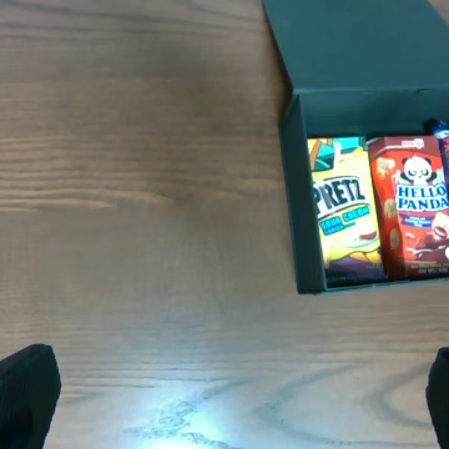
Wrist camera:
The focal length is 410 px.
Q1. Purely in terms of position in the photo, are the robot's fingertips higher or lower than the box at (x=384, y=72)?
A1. lower

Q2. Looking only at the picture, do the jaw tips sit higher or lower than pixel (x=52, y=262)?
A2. lower

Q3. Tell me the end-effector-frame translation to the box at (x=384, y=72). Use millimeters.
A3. right by 140mm, up by 32mm, forward by 345mm

